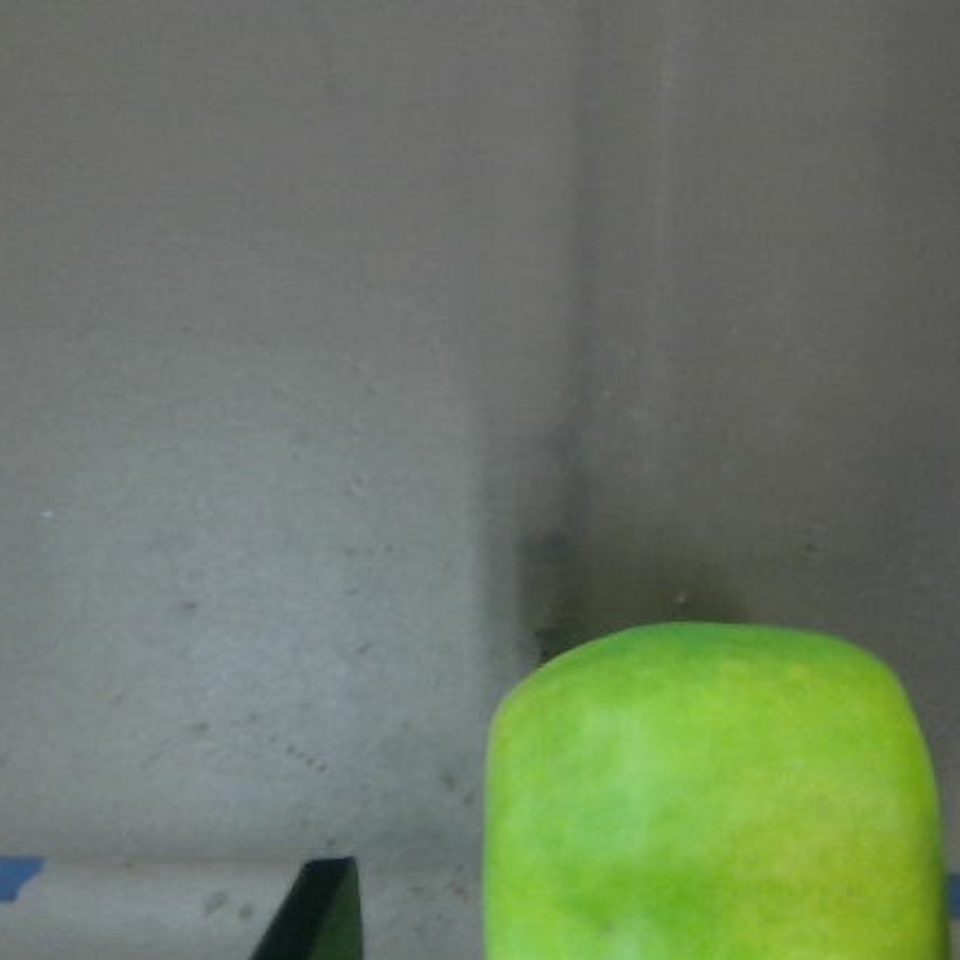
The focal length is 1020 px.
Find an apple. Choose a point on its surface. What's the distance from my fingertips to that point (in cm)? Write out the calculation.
Where the fingertips would meet: pixel (664, 884), depth ≈ 16.0 cm
Apple: pixel (717, 840), depth ≈ 13.5 cm
Forward = object depth - fingertip depth = 13.5 - 16.0 = -2.5 cm
Right of the fingertips ≈ 0.5 cm
Down from the fingertips ≈ -1.5 cm
Total distance = sqrt(forward^2 + right^2 + down^2) = sqrt((-2.5)^2 + 0.5^2 + (-1.5)^2) = 3.0 cm
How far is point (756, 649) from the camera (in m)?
0.148
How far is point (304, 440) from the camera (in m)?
0.191
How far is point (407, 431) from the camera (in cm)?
19.1
